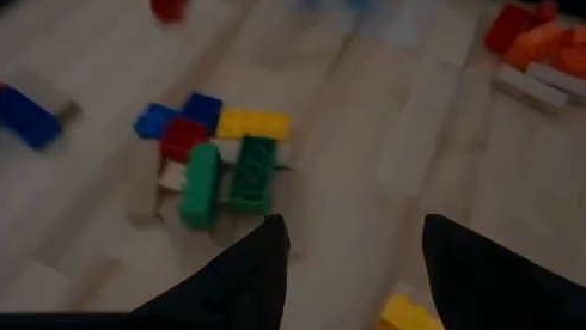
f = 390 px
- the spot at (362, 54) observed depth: 44.6 centimetres.
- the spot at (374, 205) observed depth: 34.4 centimetres.
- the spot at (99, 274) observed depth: 31.5 centimetres.
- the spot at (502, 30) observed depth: 44.3 centimetres.
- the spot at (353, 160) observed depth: 36.9 centimetres.
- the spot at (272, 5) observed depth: 49.2 centimetres.
